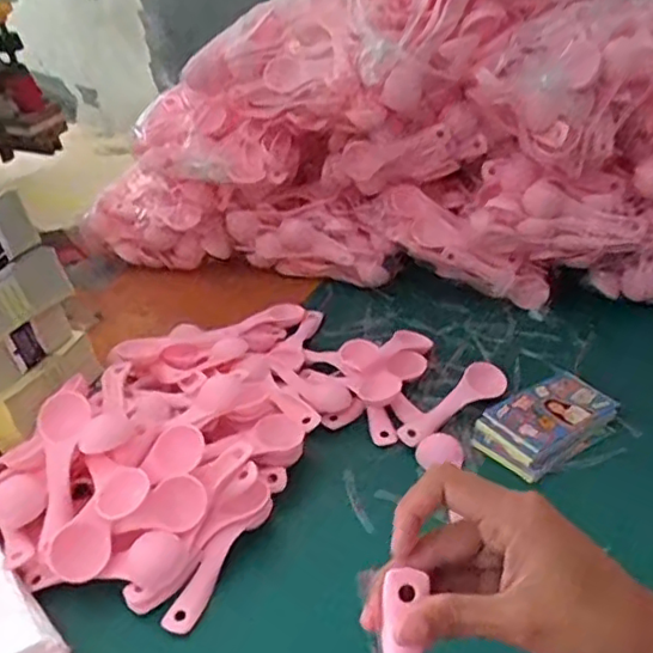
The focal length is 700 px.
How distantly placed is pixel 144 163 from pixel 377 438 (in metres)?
0.382

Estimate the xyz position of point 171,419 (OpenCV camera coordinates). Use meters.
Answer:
(-0.114, 0.069, 0.526)

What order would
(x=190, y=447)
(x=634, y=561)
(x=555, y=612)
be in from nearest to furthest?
(x=555, y=612)
(x=190, y=447)
(x=634, y=561)

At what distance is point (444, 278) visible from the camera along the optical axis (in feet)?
2.352

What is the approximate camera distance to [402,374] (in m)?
0.594

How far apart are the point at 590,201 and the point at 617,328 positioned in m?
0.127

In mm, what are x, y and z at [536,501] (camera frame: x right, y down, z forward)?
(88, 74, 286)

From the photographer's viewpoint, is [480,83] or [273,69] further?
[273,69]

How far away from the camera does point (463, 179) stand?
71.9 centimetres

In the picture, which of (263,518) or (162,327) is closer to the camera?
(263,518)

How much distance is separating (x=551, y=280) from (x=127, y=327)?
0.436 metres

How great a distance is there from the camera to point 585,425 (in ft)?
1.695

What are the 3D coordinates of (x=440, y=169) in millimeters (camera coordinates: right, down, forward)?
(111, -151, 683)

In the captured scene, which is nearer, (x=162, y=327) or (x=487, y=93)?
(x=487, y=93)

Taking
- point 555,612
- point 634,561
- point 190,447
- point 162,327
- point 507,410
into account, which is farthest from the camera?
point 634,561

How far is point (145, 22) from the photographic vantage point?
1.657m

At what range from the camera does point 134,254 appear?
0.824m

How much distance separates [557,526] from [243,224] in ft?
1.875

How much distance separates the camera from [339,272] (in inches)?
29.79

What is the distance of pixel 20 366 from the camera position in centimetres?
53.5

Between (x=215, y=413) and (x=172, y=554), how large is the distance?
11.7 cm

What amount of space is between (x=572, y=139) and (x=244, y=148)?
315 millimetres

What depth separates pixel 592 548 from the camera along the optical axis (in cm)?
28.3
